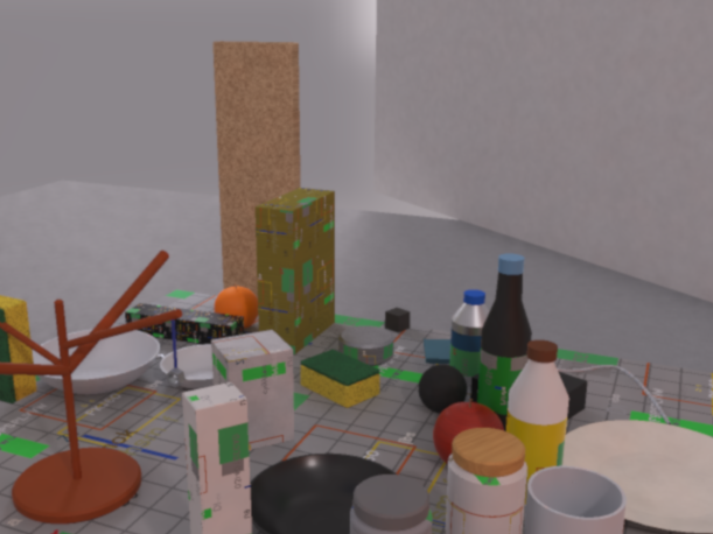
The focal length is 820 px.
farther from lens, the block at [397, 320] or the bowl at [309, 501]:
block
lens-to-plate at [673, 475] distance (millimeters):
944
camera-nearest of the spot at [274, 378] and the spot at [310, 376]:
spot at [274, 378]
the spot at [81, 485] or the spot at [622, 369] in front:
spot at [81, 485]
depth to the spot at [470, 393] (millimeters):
1107
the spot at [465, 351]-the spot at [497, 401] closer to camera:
spot at [497, 401]
